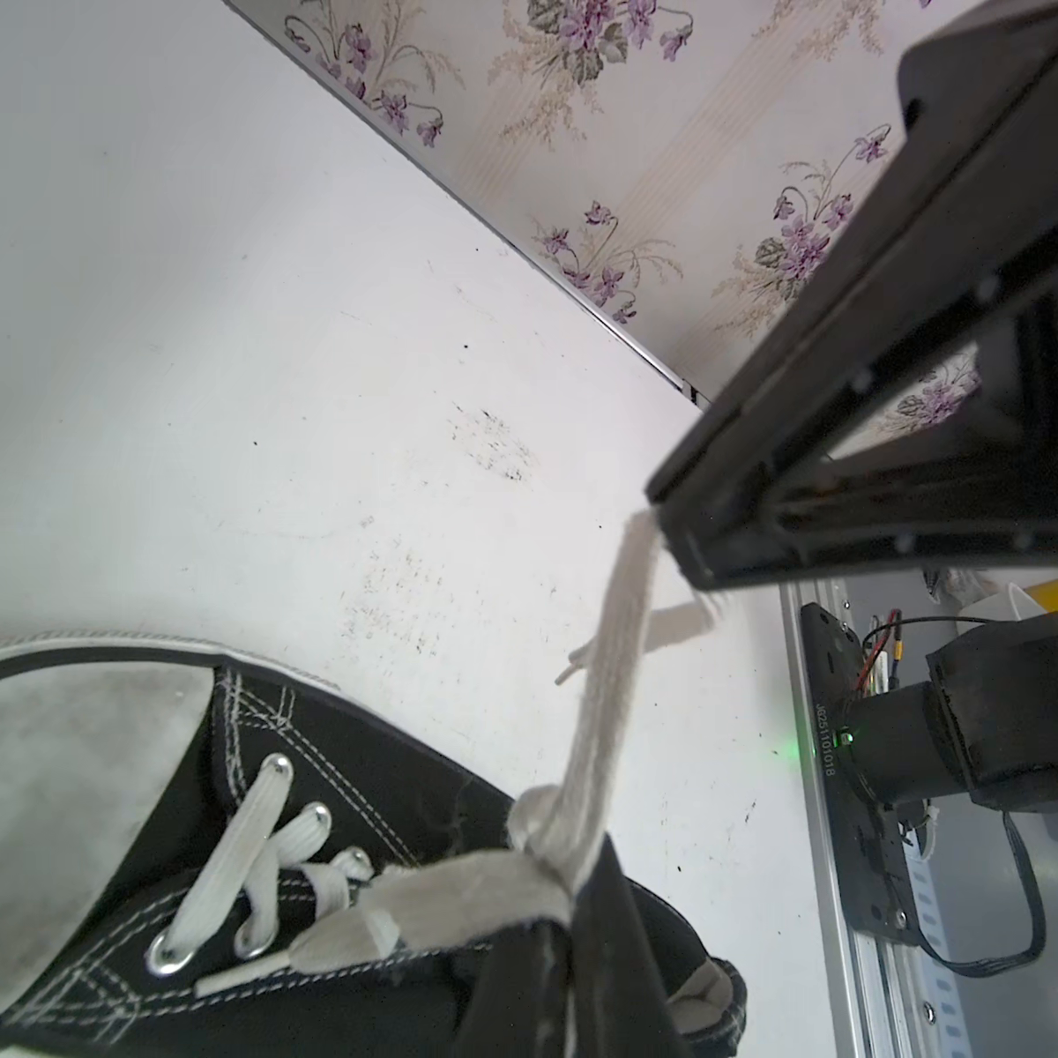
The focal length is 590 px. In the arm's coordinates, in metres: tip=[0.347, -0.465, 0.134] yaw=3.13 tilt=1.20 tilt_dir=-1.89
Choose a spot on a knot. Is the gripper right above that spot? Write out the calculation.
Knot: pixel (547, 829)
Going straight down, the gripper lands at: (366, 901)
Gap right in the image: about -0.008 m (as if seen from straight overhead; perspective puts the point's pixel right of the landing spot)
Gap up in the image: about 0.002 m
Image right, in the arm's axes = (cos(yaw), sin(yaw)) = (cos(3.13), sin(3.13)) = (-1.000, 0.012)
Image up, in the arm's axes = (-sin(yaw), cos(yaw)) = (-0.012, -1.000)
Move = gap right * image right + gap up * image up = -0.008 * (-1.000, 0.012) + 0.002 * (-0.012, -1.000) = (0.008, -0.002) m
New position = tip + move = (0.347, -0.465) + (0.008, -0.002) = (0.355, -0.467) m
Length of the move = sqrt(0.008^2 + (-0.002)^2) = 0.008 m
Lined up (within 0.02 m)? 0.008 < 0.02, so yes
